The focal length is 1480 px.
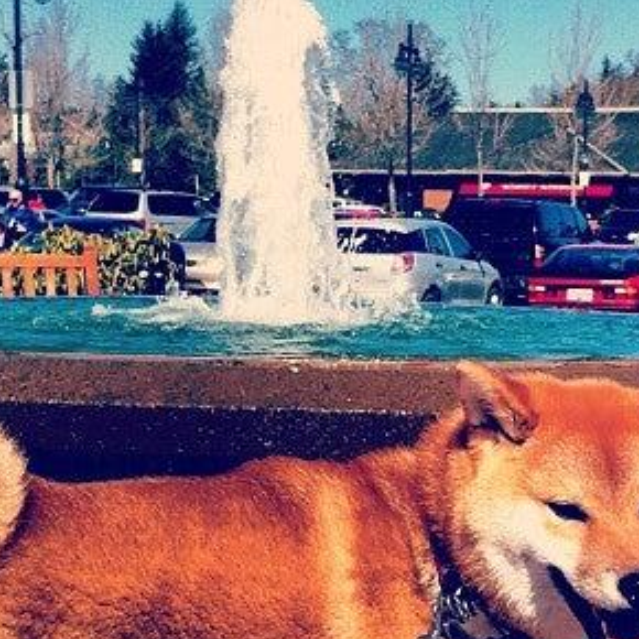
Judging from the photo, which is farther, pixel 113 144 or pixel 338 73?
pixel 113 144

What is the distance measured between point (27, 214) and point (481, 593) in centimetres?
1985

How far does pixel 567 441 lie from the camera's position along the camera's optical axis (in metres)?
3.00

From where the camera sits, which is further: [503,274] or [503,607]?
[503,274]

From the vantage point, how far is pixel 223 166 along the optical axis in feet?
39.1

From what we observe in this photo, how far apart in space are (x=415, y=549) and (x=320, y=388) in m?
1.86

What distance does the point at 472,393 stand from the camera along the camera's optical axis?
3050mm

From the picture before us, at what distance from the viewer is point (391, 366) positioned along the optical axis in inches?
199

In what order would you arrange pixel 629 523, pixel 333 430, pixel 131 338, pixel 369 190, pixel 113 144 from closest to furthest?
pixel 629 523 → pixel 333 430 → pixel 131 338 → pixel 113 144 → pixel 369 190

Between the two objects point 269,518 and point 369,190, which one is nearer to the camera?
point 269,518

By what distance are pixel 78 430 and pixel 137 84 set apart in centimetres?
1413

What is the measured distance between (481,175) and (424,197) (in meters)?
3.08

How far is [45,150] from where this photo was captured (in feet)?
83.8

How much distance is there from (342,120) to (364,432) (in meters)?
19.7

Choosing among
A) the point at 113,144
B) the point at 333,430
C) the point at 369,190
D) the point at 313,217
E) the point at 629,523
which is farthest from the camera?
the point at 369,190

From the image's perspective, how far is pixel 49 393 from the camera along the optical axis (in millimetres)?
4981

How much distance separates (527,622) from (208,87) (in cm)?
1272

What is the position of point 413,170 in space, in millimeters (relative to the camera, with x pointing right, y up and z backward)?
(2081, 3286, -33015)

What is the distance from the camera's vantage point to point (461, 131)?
3506cm

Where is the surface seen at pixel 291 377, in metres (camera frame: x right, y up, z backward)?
(-0.09, -0.20, -5.01)

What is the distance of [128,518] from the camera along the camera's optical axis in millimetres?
3099

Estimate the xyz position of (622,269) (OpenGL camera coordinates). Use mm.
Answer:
(3424, 561, -16670)

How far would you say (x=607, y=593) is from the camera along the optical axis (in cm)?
278
